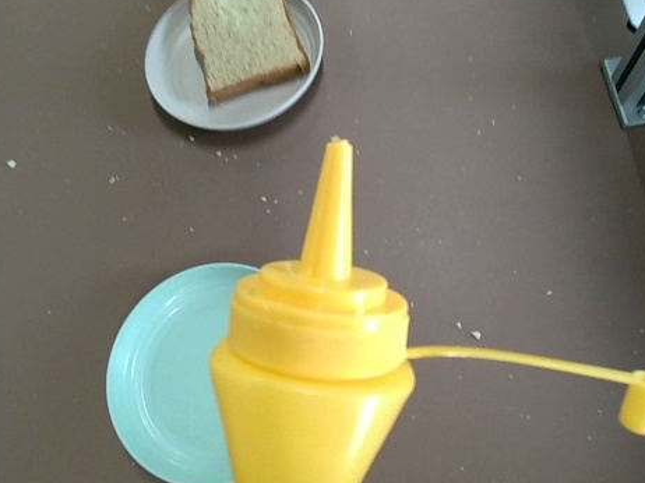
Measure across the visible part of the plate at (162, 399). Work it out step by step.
Real size ≈ 18.5 cm
Opposite edges: (163, 477), (187, 269)
Size in the image = √((187 − 163)² + (477 − 269)²) = 209 px
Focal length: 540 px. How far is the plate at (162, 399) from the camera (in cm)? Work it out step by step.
Distance = focal length × real size / size in the image = 540 × 18.5 / 209 = 47.8 cm
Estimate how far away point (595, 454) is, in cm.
44.7
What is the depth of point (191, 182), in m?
0.567
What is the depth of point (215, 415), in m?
0.483
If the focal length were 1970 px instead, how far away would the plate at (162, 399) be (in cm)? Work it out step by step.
Distance = focal length × real size / size in the image = 1970 × 18.5 / 209 = 174.4 cm
